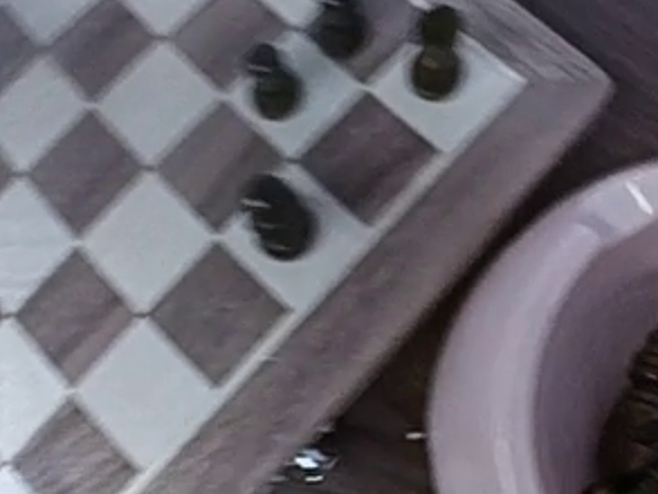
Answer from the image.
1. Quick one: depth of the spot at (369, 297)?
21 centimeters
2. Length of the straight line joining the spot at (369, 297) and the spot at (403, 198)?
3 centimeters
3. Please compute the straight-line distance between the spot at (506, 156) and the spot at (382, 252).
4 centimeters
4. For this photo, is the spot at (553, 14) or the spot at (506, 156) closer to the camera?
the spot at (506, 156)
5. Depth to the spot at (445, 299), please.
22 centimeters
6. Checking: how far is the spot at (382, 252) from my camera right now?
21 centimeters
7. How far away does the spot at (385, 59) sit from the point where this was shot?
22 centimeters
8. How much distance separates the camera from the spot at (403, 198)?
21 centimeters
